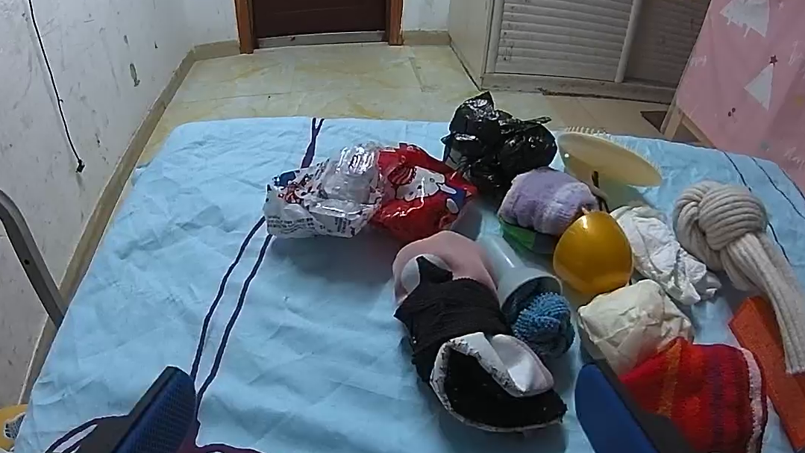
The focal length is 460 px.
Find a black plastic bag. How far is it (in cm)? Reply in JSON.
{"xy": [497, 145], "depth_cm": 26.6}
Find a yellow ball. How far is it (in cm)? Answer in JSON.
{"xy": [593, 253], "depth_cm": 20.5}
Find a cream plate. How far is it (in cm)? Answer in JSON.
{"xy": [605, 169], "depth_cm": 27.5}
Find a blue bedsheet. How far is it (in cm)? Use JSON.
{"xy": [305, 329], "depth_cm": 20.8}
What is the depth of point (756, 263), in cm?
18.6
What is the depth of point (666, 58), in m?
1.955
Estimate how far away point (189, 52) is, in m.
2.222
